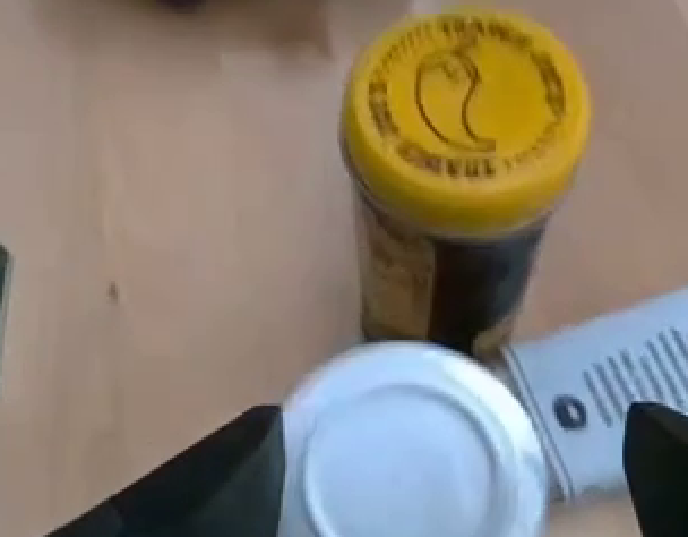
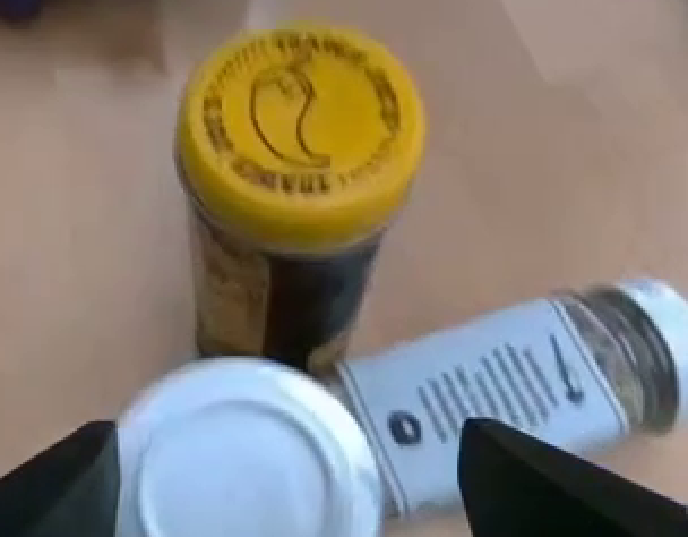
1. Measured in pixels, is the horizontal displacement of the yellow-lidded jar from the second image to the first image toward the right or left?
right
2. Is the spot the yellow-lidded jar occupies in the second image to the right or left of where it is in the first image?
left
